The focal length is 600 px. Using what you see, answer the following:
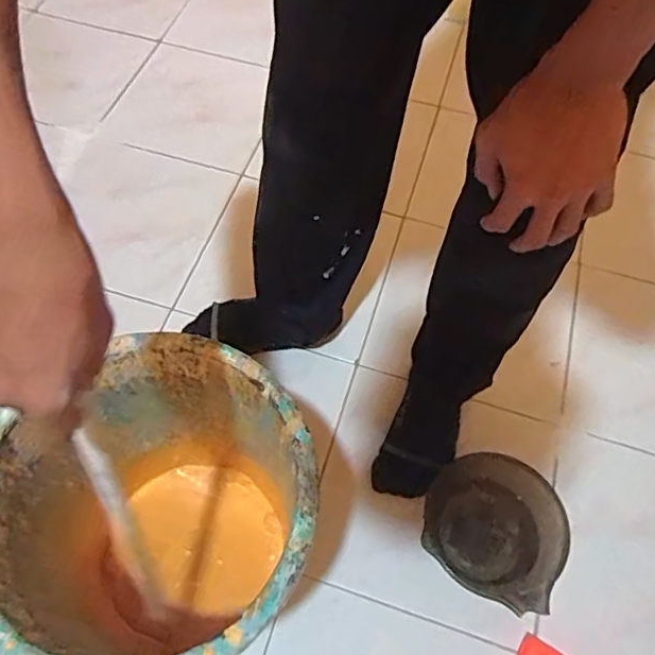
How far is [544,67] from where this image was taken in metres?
0.410

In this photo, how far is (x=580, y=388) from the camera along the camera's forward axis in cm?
90.4

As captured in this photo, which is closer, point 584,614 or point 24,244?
point 24,244

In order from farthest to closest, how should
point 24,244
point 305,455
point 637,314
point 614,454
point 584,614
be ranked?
point 637,314 > point 614,454 > point 584,614 > point 305,455 > point 24,244

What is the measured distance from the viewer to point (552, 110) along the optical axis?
0.416m

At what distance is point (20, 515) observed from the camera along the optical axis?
1.784 feet

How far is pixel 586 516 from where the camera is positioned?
2.734 feet

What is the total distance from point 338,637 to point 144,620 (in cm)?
22.8

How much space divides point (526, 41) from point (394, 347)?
493 millimetres

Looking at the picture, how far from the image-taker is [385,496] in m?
0.800

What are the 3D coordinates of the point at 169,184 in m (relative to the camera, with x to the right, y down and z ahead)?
(-0.282, -0.255, 1.058)

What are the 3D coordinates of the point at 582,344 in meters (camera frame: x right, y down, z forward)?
(0.393, 0.026, 0.940)

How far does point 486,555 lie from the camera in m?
0.774

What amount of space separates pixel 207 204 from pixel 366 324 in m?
0.360

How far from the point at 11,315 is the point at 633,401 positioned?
2.866 feet

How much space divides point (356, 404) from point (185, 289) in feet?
1.073

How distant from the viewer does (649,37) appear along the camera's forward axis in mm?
367

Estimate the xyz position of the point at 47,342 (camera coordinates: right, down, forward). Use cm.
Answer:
(-13.6, 0.7, 28.9)

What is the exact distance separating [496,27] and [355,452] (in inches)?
21.68

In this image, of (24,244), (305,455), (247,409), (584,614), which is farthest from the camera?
(584,614)

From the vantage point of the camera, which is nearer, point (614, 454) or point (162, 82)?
point (614, 454)

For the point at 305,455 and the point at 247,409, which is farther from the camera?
the point at 247,409

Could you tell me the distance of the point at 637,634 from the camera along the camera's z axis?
0.779 m
